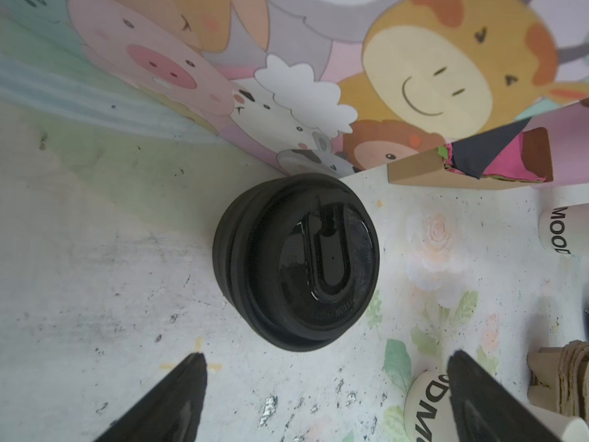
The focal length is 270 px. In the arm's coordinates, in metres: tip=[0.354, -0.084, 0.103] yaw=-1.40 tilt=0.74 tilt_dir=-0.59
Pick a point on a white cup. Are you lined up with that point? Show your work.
White cup: at (428, 414)
Spot straight below the gripper: (289, 336)
Error right in the image: about 0.136 m
Error up in the image: about -0.094 m
Image right, in the arm's axes = (cos(yaw), sin(yaw)) = (cos(-1.40), sin(-1.40)) = (0.170, -0.985)
Image up, in the arm's axes = (-sin(yaw), cos(yaw)) = (0.985, 0.170)
Move = error right * image right + error up * image up = 0.136 * (0.170, -0.985) + (-0.094) * (0.985, 0.170) = (-0.069, -0.150) m
New position = tip + move = (0.354, -0.084) + (-0.069, -0.150) = (0.285, -0.234) m
Length of the move = sqrt((-0.069)^2 + (-0.150)^2) = 0.165 m
Lined up (within 0.02 m)? 0.165 >= 0.02, so no
